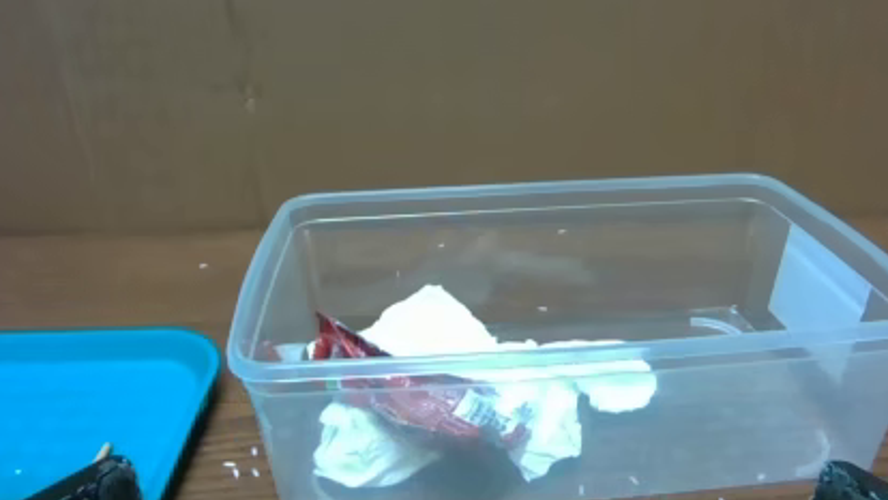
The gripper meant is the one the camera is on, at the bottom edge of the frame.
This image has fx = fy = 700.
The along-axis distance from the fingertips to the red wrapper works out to 16.8 cm.
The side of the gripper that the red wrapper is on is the left.
